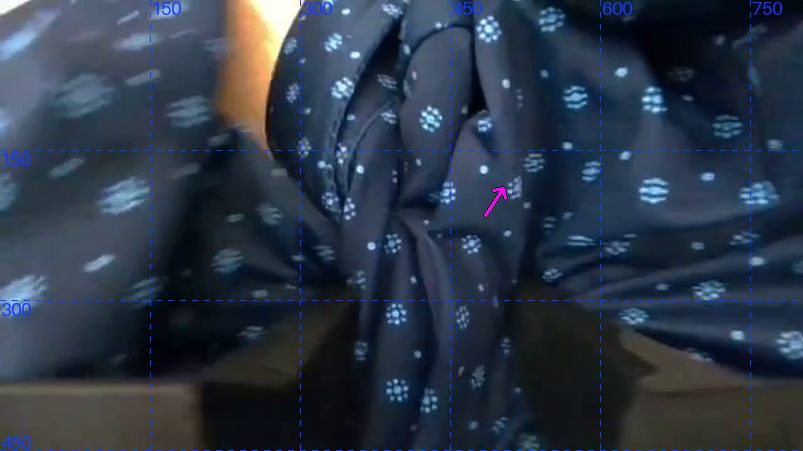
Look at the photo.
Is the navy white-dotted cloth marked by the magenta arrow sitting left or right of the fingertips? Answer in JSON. {"value": "right"}
